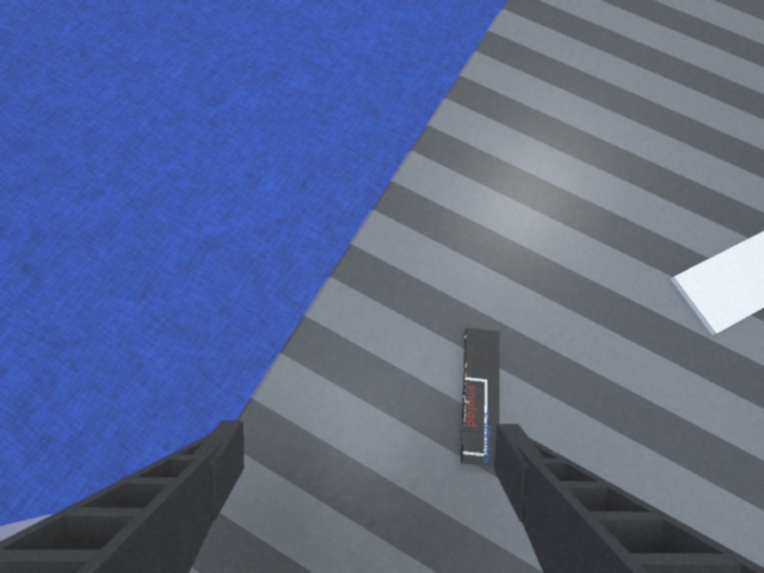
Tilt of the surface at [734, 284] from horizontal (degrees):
0 degrees
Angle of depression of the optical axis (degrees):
70 degrees
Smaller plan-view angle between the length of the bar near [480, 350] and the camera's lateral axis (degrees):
84 degrees
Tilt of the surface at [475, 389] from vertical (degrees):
90 degrees
